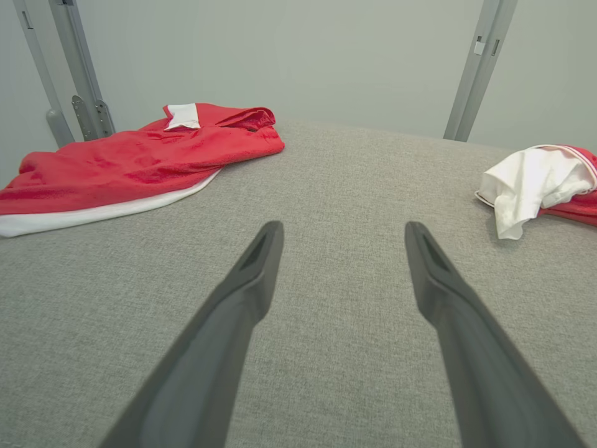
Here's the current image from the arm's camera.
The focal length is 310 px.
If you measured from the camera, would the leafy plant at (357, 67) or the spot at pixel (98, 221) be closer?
Leafy plant not visible.
Does the spot at pixel (550, 336) fall at a range of less than 30 centimetres from the camera? Answer yes or no.
Yes.
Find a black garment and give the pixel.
No black garment in this image.
The spot at pixel (162, 57) and the spot at pixel (546, 207): which of them is farther from the lens?
The spot at pixel (162, 57).
Checking: how far is the red garment at (124, 162) from my camera right now? Roughly is fine.
35 centimetres.
